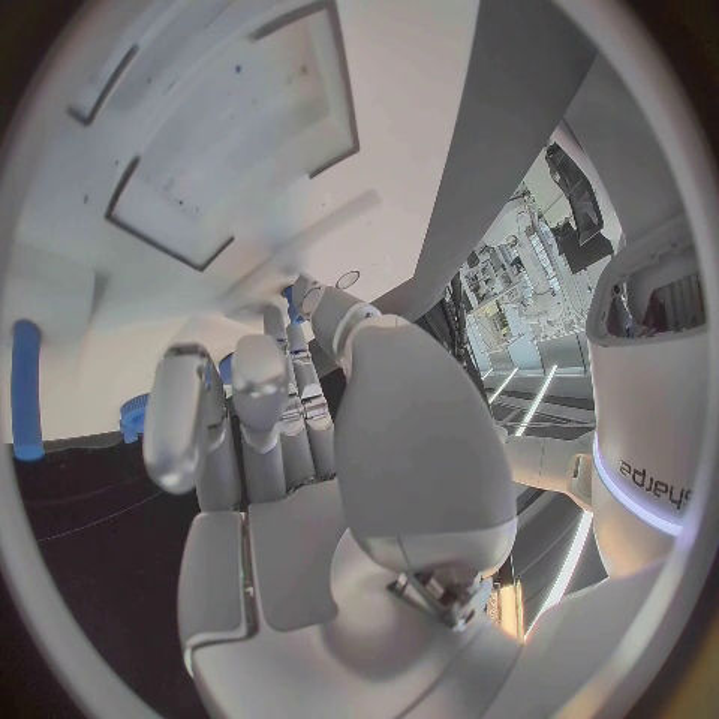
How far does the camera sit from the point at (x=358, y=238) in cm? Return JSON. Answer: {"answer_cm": 13.0}
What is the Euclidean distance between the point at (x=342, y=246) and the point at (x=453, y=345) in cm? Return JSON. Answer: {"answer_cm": 64.7}
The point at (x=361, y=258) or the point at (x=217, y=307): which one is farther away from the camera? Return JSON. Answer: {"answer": "point at (x=361, y=258)"}
